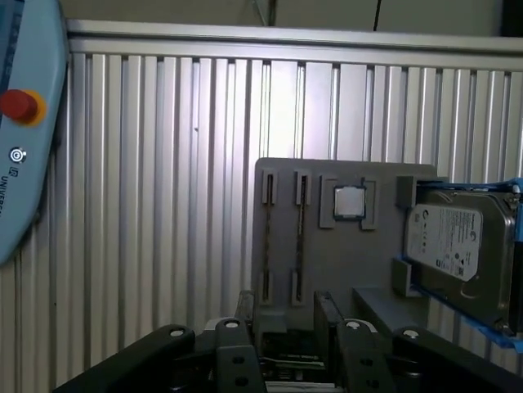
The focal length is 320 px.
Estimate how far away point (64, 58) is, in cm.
33.4
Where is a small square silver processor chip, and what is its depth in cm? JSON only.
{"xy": [349, 202], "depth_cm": 35.1}
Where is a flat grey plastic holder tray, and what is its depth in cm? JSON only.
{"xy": [326, 263], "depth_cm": 36.5}
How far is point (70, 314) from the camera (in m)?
0.376
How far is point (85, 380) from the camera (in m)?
0.079
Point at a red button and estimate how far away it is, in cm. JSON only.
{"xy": [17, 105], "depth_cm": 31.1}
